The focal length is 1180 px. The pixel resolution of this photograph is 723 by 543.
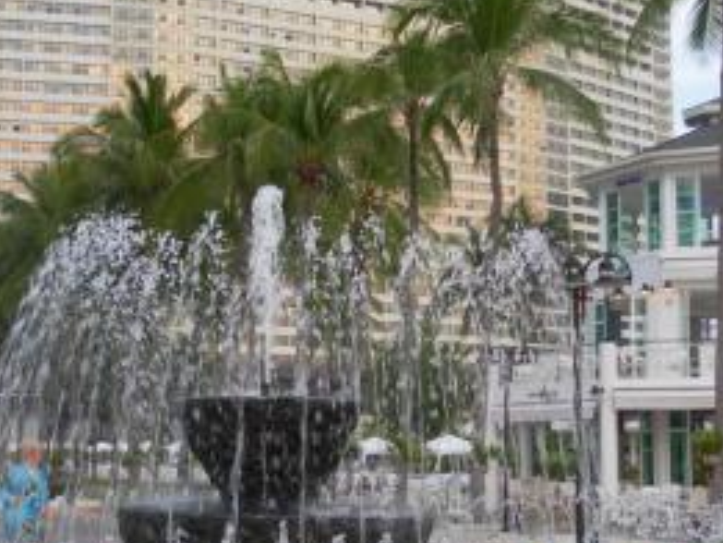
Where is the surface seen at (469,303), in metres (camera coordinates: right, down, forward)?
(2.41, 0.72, 26.53)

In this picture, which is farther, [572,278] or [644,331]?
[644,331]

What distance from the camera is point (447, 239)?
53.6m

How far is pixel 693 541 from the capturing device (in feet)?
76.8

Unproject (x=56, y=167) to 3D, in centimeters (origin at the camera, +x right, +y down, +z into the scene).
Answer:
(-1096, -373, 4231)

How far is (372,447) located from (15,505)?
2717 cm

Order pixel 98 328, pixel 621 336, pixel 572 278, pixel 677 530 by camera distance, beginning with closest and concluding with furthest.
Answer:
pixel 572 278
pixel 677 530
pixel 98 328
pixel 621 336

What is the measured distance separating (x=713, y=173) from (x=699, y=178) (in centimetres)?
43

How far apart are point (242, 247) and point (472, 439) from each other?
8.54 m

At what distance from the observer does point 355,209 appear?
108 feet

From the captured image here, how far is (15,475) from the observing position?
498 inches

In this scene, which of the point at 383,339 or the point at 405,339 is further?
the point at 383,339

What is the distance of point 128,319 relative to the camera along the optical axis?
2948 cm

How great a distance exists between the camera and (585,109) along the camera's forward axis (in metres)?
26.9

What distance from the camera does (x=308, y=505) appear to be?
27.8 ft

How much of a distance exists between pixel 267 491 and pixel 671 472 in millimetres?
29300

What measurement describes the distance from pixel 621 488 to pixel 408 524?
81.9ft

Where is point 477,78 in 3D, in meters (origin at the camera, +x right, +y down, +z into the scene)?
(2.51, -4.16, 25.94)

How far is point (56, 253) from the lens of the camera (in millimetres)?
30574

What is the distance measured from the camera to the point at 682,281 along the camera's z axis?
34449 millimetres

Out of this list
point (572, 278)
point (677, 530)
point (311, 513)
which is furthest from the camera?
point (677, 530)

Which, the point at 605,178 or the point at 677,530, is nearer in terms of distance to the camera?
the point at 677,530

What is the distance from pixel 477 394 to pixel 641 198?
15.4m
